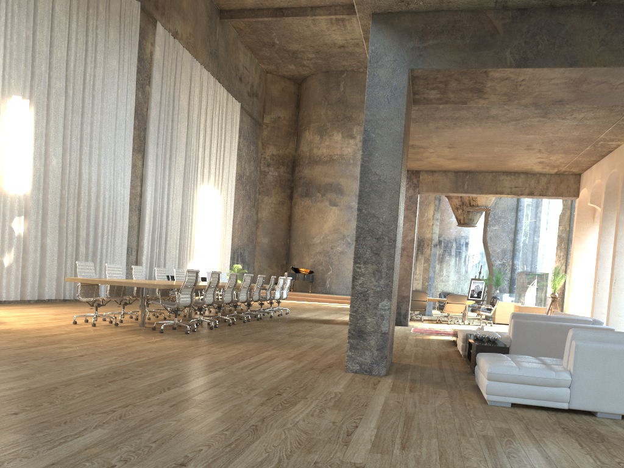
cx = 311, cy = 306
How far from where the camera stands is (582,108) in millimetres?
8069

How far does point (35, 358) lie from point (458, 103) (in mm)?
5605

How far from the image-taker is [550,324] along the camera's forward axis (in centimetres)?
760

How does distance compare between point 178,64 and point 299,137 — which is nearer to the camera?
point 178,64

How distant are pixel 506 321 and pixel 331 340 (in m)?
9.99

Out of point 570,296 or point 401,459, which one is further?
point 570,296

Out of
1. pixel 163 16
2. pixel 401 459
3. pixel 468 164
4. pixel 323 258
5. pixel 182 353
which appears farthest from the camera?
pixel 323 258

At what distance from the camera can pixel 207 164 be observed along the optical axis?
21117mm

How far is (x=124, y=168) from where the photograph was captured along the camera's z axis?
15506 mm

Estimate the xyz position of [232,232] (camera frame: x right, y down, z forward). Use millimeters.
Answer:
(-3688, -3430, 24839)

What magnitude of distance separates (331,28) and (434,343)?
705 inches

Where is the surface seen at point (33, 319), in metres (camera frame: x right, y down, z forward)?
(-4.71, 0.21, 9.04)

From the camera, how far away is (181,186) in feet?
62.5

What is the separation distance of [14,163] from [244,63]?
15.9m

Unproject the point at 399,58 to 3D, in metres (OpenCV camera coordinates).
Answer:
(0.92, -2.62, 5.65)

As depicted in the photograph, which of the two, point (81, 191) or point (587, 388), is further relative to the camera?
point (81, 191)

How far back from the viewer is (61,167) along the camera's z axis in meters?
13.0

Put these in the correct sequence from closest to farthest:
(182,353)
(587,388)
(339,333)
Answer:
1. (587,388)
2. (182,353)
3. (339,333)

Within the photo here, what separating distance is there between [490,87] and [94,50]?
11.7 m

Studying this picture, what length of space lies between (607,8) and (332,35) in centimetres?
1999

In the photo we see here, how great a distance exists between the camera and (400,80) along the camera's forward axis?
18.5 ft

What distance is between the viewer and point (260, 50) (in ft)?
82.5

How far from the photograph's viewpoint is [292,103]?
28779 mm
